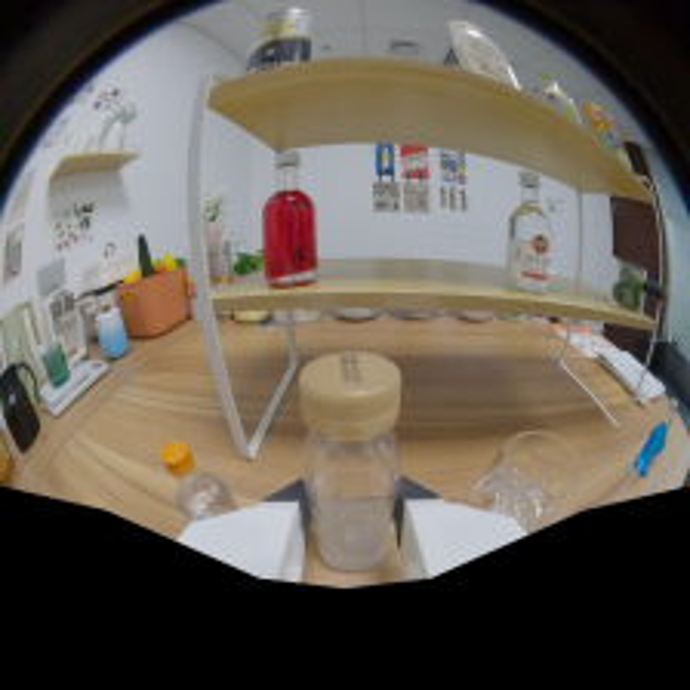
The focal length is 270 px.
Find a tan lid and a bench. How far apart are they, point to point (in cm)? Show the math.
Tan lid: pixel (349, 389), depth ≈ 8.1 cm
Bench: pixel (140, 448), depth ≈ 22.7 cm
Offset across the image ≈ 26.3 cm
Depth offset = 22.7 − 8.1 = 14.6 cm
Total distance = √(offset across the image² + depth offset²) = √(26.3² + 14.6²) = 30.1 cm
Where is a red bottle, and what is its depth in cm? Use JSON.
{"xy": [291, 232], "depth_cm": 16.2}
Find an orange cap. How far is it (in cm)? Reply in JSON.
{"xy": [180, 457], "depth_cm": 11.5}
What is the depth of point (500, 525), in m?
0.061
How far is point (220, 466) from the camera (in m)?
0.224
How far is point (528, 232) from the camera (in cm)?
14.7
